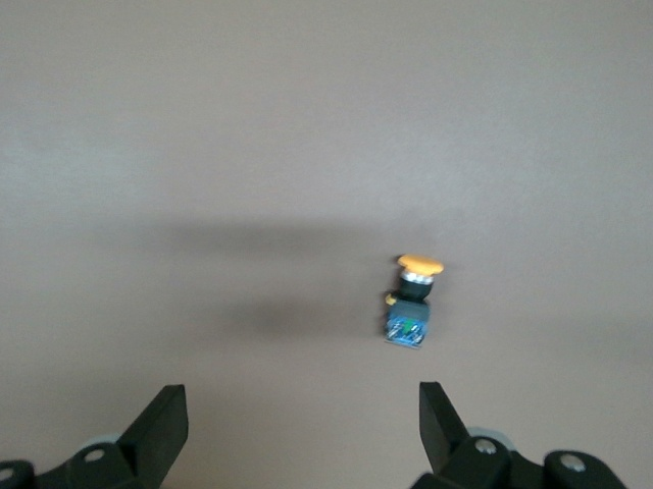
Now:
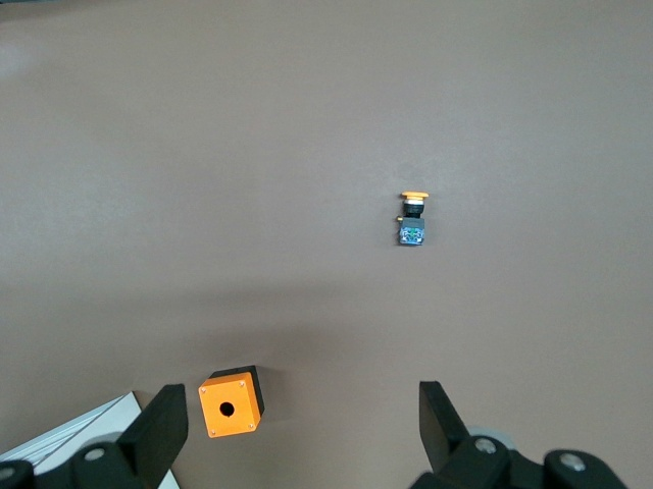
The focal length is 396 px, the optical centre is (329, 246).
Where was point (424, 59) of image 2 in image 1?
[467, 37]
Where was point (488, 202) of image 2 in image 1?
[536, 286]
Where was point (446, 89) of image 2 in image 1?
[496, 92]
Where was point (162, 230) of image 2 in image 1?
[21, 261]
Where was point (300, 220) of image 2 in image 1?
[234, 275]
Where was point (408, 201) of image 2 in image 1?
[408, 274]
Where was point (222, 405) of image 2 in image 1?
out of view
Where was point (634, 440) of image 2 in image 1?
out of view
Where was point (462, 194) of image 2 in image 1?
[497, 267]
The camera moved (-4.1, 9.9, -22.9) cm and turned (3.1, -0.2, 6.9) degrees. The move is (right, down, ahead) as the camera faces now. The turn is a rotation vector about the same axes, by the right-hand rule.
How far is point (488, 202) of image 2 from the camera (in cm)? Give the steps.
In image 1: (536, 286)
Lens distortion: small
Without the rotation = (536, 286) rotated by (-3.1, 0.2, -6.9) degrees = (543, 282)
Disparity in y = 282 - 202 = 80 px
Pixels from centre = 282 - 246 = 36 px
Depth = (focal length * move down - pixels from centre * move ahead) / disparity = (396 * 9.9 - 36 * (-22.9)) / 80 = (3920.4 - (-824.4)) / 80 = 4744.8 / 80 = 59.3 cm
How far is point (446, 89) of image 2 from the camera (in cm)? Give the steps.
In image 1: (496, 92)
Lens distortion: small
Without the rotation = (496, 92) rotated by (-3.1, 0.2, -6.9) degrees = (476, 97)
Disparity in x = 476 - 446 = 30 px
Pixels from centre = 476 - 329 = 147 px
Depth = (focal length * move right - pixels from centre * move ahead) / disparity = (396 * (-4.1) - 147 * (-22.9)) / 30 = (-1623.6 - (-3366.3)) / 30 = 1742.7 / 30 = 58.1 cm
